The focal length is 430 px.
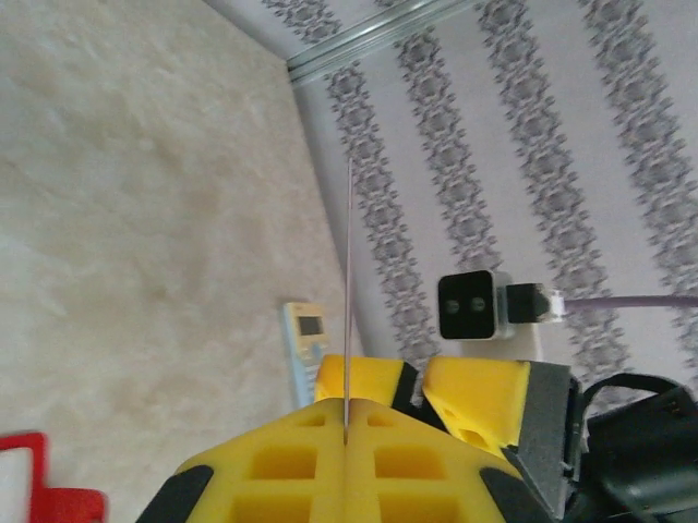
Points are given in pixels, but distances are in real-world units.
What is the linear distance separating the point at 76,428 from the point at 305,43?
66.4 centimetres

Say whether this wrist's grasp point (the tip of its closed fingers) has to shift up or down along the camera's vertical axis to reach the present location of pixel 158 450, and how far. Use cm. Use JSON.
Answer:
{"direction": "down", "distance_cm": 9.5}

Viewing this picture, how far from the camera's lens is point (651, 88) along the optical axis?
0.584 m

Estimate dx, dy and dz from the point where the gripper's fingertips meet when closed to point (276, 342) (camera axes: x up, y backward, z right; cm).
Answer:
(-5.0, -37.5, -7.2)

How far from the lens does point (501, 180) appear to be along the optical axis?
0.665 metres

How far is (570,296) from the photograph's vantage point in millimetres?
636

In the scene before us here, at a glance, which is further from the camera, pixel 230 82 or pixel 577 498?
pixel 230 82

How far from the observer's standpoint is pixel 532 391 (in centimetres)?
16.2

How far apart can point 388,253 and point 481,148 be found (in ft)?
0.734

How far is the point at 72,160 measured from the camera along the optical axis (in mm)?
294

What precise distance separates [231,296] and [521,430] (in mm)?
317

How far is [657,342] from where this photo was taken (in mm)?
592

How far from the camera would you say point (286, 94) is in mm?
677

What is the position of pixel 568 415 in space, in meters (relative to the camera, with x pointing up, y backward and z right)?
(-0.067, -0.190, 0.101)

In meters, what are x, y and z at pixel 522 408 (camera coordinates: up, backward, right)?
(-0.052, -0.156, 0.066)

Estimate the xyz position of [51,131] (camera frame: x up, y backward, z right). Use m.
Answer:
(0.090, -0.285, -0.195)

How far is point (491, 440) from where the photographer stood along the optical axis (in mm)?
151

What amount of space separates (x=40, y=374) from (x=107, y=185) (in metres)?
0.143

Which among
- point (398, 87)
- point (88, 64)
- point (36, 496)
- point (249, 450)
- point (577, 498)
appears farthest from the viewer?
point (398, 87)

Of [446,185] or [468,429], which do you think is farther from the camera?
[446,185]

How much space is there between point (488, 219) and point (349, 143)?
10.64 inches

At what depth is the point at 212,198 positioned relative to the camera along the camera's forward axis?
430 mm

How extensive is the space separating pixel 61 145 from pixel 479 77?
1.954ft

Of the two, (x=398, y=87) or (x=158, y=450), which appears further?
(x=398, y=87)

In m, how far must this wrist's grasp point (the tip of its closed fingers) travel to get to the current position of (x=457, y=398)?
0.078

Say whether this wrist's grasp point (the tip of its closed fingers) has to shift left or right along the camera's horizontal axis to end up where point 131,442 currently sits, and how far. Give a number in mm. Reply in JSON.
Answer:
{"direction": "left", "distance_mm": 139}

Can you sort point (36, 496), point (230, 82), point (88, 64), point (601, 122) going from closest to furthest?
point (36, 496)
point (88, 64)
point (230, 82)
point (601, 122)
